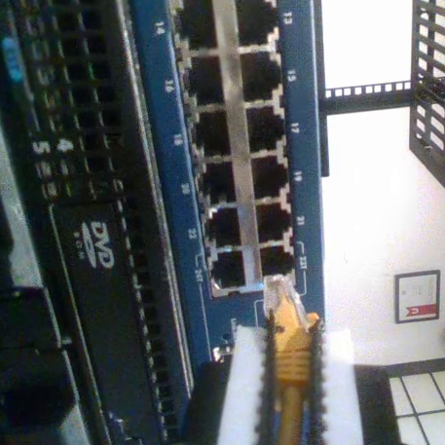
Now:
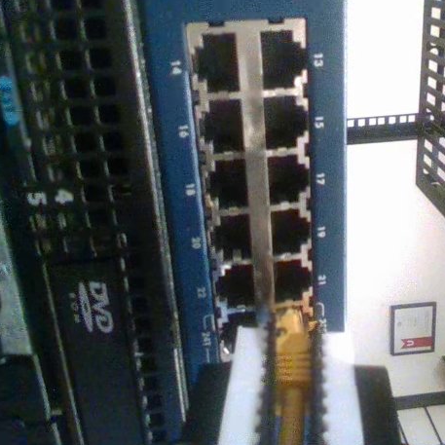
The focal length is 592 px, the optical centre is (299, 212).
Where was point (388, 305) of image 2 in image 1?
[392, 274]
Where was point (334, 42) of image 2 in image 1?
[302, 1]
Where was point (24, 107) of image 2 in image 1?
[27, 65]
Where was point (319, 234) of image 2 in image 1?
[296, 178]
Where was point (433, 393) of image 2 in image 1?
[439, 359]
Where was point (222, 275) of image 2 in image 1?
[210, 217]
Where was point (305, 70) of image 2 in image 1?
[276, 28]
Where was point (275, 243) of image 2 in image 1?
[256, 188]
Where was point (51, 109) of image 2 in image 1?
[50, 67]
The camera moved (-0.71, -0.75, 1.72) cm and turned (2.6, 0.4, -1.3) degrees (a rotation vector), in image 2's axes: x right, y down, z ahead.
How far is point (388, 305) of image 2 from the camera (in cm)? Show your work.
In image 1: (392, 274)
Lens distortion: small
Without the rotation = (392, 274) rotated by (-2.6, -0.4, 1.3) degrees = (387, 303)
Disparity in y = 303 - 305 = -2 px, too small to triangulate
Depth by eye ≈ 509.6 cm
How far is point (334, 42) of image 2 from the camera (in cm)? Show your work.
In image 1: (302, 1)
Lens distortion: small
Without the rotation = (302, 1) rotated by (-2.6, -0.4, 1.3) degrees = (302, 31)
Disparity in x = 302 - 334 = -32 px
Pixels from centre = 302 - 299 = 3 px
Depth = (focal length · move right - pixels from centre · move ahead) / disparity = (592 · (-0.71) - 3 · 1.72) / (-32) = (-420.32 - 5.16) / (-32) = -425.48 / (-32) = 13.3 cm
